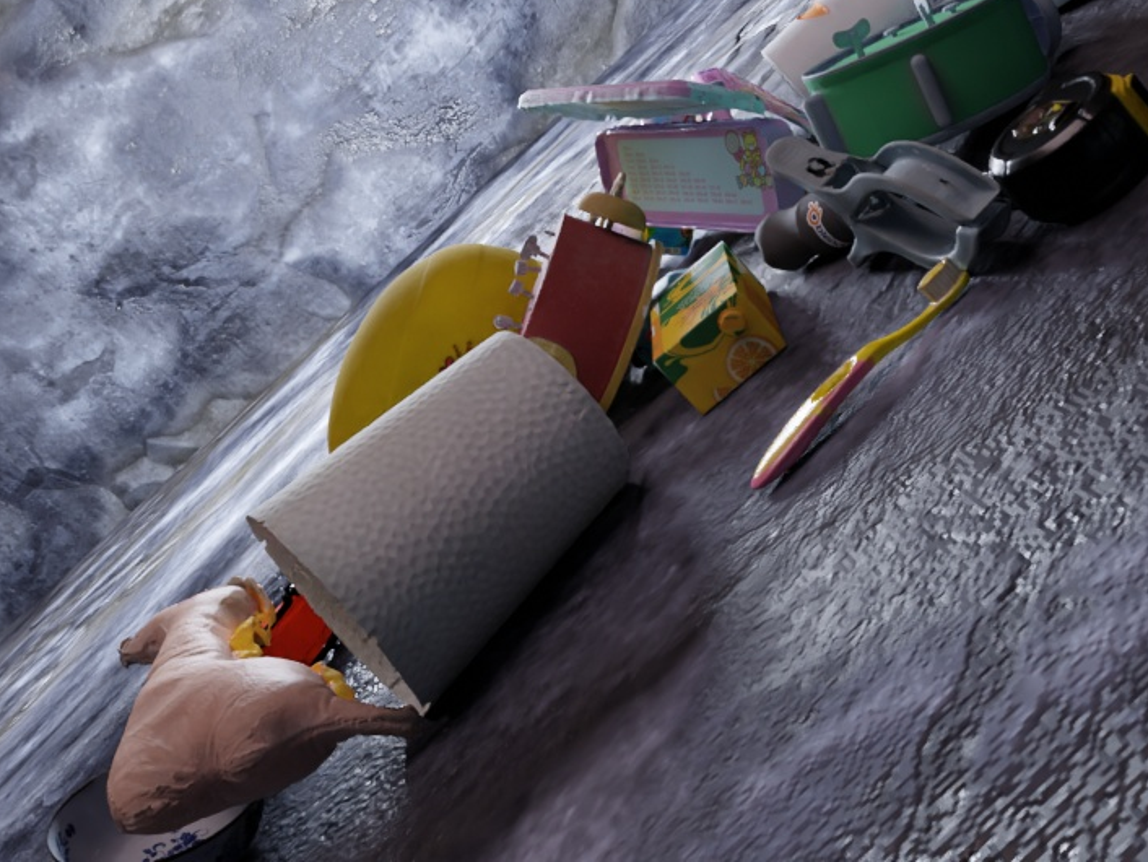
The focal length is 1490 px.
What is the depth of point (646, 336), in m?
0.955
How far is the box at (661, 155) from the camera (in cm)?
99.8
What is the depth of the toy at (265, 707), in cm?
81.7
